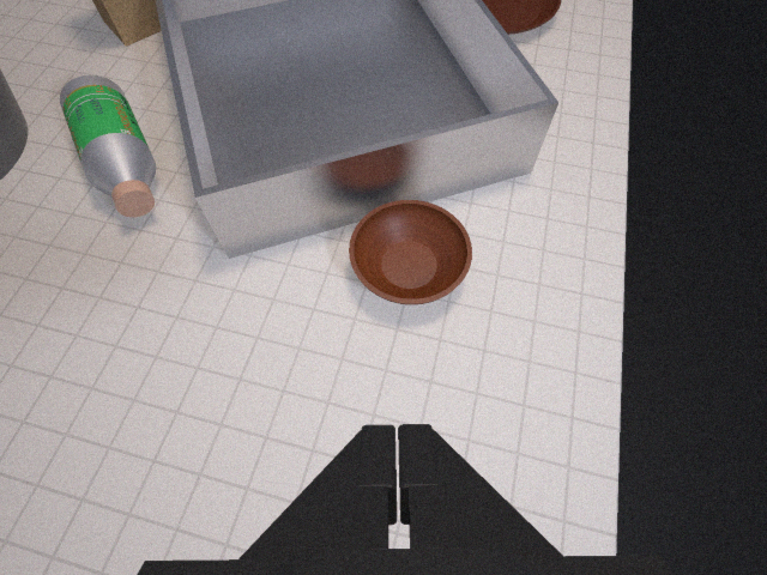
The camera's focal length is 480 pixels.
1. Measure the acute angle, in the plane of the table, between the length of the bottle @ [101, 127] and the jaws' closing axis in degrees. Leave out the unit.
61
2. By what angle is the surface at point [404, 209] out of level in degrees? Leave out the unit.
59
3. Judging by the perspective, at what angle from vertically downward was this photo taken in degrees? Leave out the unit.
28
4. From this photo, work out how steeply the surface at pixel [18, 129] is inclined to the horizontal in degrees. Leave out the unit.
77
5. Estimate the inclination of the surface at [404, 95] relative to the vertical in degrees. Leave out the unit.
90
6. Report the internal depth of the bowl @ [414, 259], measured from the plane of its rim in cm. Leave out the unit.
2.4
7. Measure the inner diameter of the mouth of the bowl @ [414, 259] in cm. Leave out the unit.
8.9
